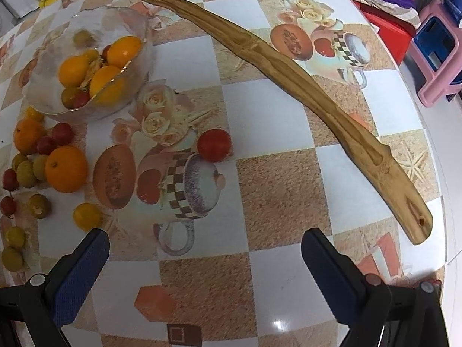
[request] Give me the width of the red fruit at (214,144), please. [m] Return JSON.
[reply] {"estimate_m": 0.023}
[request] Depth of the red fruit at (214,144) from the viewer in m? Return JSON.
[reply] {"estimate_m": 0.153}
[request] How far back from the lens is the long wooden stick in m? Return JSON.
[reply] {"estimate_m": 0.138}
